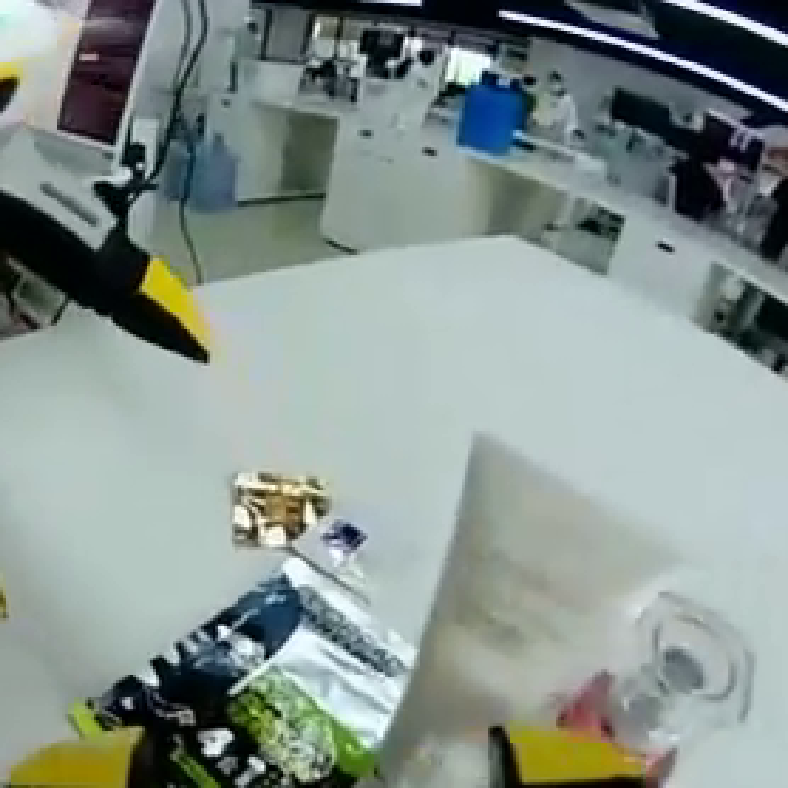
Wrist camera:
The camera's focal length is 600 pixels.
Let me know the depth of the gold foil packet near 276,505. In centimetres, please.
38.8 cm.
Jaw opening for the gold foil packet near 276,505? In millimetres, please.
61 mm.
